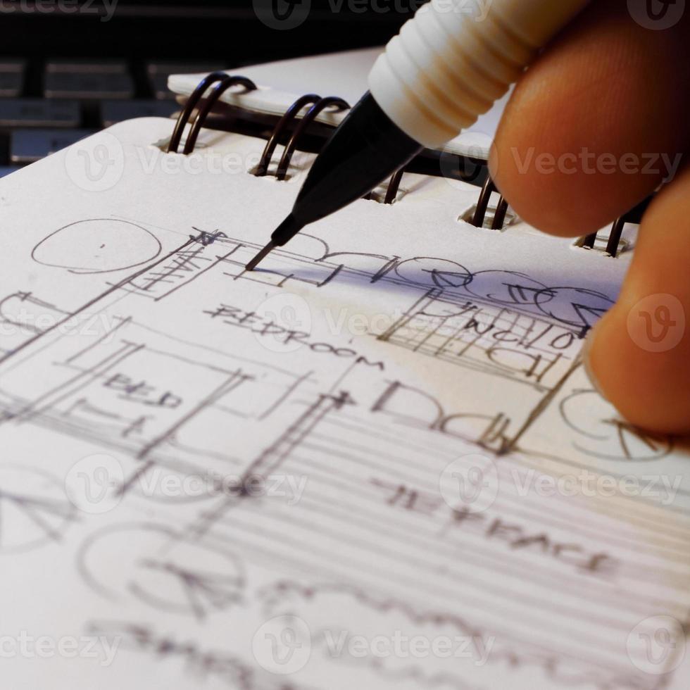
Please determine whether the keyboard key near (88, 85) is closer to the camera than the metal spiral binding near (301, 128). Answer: no
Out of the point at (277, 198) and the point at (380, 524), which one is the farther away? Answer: the point at (277, 198)
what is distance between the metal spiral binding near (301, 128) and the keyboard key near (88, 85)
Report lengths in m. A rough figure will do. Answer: roughly 0.07 meters
